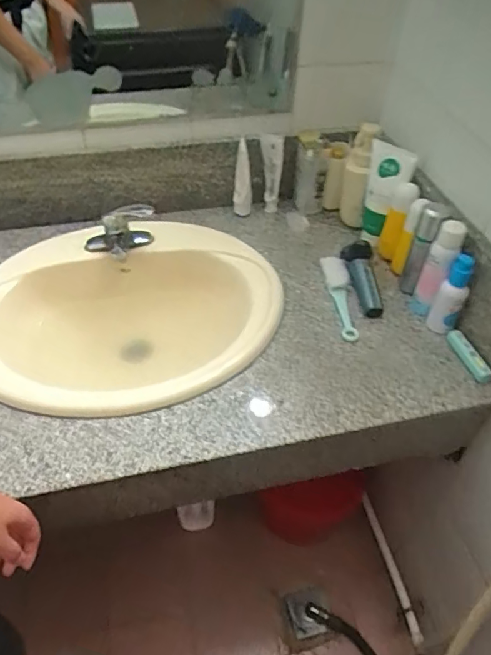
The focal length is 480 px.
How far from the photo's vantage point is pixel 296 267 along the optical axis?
910 mm

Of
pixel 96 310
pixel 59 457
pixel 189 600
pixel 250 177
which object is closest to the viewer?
pixel 59 457

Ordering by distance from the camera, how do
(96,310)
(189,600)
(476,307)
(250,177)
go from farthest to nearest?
(189,600), (250,177), (96,310), (476,307)

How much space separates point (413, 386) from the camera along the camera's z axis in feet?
2.381

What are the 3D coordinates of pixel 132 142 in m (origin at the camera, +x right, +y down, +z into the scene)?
(-0.221, -0.362, 0.948)

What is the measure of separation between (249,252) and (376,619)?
36.89 inches

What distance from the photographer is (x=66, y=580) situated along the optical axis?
1.199 metres

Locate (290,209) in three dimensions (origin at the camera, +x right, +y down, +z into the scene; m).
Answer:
(0.095, -0.251, 1.024)

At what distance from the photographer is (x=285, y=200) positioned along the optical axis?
1.049 meters

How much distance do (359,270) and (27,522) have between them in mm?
634

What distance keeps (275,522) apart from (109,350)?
714 millimetres

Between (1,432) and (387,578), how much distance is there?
1.011 meters

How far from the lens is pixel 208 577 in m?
1.246

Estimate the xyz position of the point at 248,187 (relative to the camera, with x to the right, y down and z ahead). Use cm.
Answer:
(0.7, -29.5, 101.6)

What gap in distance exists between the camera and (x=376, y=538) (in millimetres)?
1248

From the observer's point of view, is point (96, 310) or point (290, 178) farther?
point (290, 178)

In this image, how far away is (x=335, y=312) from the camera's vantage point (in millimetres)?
831

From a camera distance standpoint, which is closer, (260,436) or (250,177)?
(260,436)

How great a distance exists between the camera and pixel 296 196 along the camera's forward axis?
1.047m

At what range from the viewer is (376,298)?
82.5 cm

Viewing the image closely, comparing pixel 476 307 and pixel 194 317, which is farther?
pixel 194 317

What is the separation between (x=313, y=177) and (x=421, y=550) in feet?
3.084

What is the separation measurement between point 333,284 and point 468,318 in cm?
23.3
